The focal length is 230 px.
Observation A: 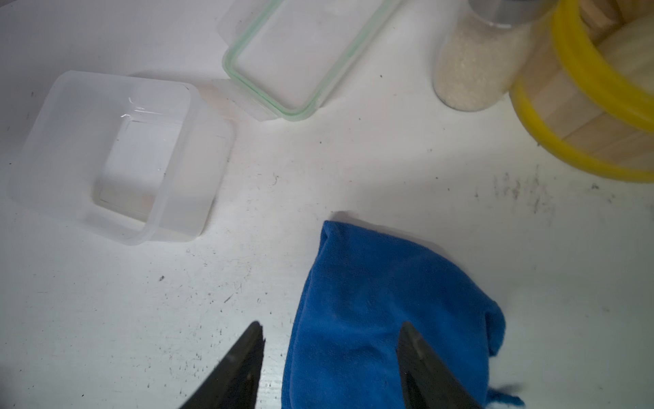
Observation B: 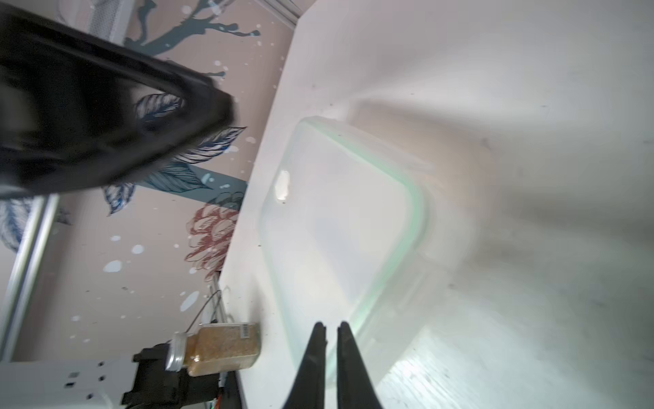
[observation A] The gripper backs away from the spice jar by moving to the left.
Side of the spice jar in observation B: left.
